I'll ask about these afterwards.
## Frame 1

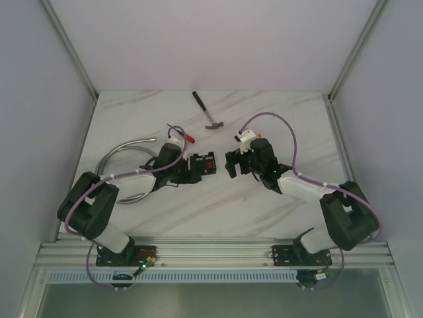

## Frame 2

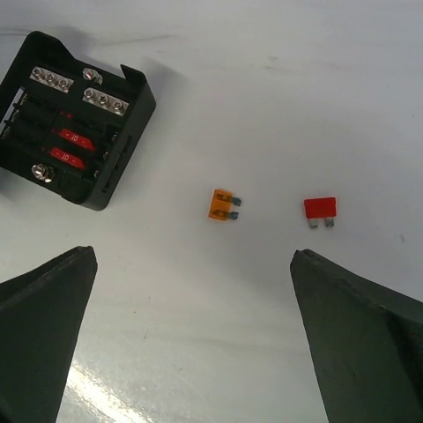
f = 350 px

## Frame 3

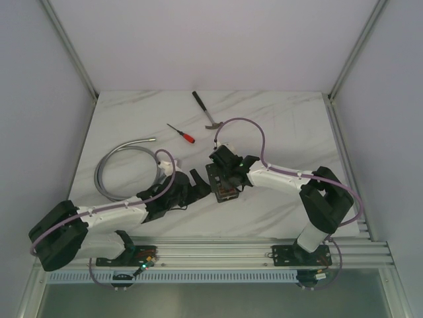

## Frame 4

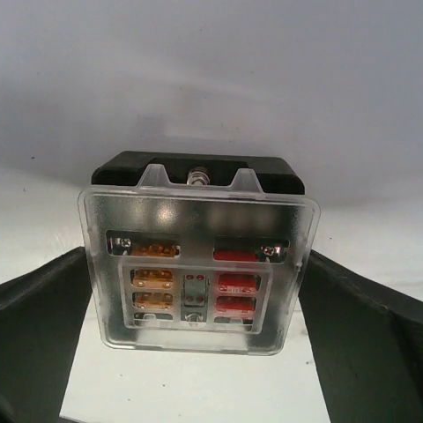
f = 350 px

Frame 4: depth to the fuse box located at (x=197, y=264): 134 mm
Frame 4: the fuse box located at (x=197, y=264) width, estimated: 83 mm
